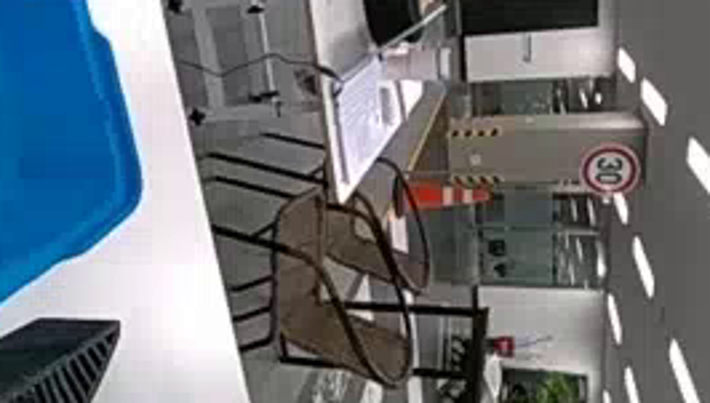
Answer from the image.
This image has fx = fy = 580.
Operator: Calculate the distance from pixel column 180, row 145 to pixel column 385, row 86.
A. 1.79 m
B. 0.79 m
C. 1.19 m
Robot: C
Operator: Pixel column 350, row 54: more than 1 m from the lens or not?
A. No
B. Yes
Robot: B
Operator: Give me the range from the camera to pixel column 511, row 249.
A. 30.90 m
B. 21.55 m
C. 15.03 m
D. 10.48 m
Robot: D
Operator: distance from camera to pixel column 649, row 68?
A. 7.15 m
B. 3.45 m
Robot: A
Operator: quick check: pixel column 385, row 86 or pixel column 540, row 361 closer to cam?
A. pixel column 540, row 361
B. pixel column 385, row 86
Robot: B
Operator: Is the distance from the camera to pixel column 700, row 156 smaller than the distance from the camera to pixel column 180, row 145?
A. Yes
B. No
Robot: B
